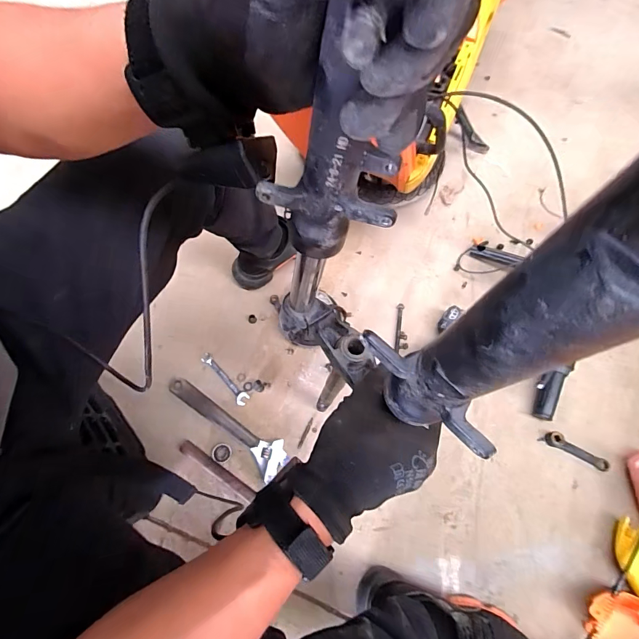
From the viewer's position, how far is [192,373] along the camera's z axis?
0.724 metres

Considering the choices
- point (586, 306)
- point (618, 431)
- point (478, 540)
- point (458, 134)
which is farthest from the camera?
point (458, 134)

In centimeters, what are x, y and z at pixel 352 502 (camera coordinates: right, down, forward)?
(2.2, 12.1, 24.1)

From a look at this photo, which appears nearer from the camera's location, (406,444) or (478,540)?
(406,444)

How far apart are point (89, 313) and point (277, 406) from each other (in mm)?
397

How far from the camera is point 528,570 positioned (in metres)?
0.641

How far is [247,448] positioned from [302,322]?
0.392 metres

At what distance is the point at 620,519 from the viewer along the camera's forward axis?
666 mm

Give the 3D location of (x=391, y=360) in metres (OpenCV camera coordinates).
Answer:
(0.038, 0.022, 0.192)

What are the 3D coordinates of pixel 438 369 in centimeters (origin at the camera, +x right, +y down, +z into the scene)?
(5.3, 2.2, 16.1)

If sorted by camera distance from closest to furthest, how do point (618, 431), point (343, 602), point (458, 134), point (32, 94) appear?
point (32, 94)
point (343, 602)
point (618, 431)
point (458, 134)

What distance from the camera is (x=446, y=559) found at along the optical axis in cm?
63.6

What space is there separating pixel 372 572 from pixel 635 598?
436 millimetres

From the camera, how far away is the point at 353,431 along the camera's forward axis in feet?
0.857

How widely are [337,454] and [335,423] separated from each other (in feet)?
0.076

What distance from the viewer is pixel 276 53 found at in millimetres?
146

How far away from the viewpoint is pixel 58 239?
1.172ft

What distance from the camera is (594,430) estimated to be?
747mm

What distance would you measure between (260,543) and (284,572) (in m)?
0.022

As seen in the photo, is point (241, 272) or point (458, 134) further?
point (458, 134)

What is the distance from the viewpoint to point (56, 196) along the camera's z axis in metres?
0.347

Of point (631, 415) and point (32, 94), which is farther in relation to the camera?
point (631, 415)

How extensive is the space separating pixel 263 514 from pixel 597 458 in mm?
774
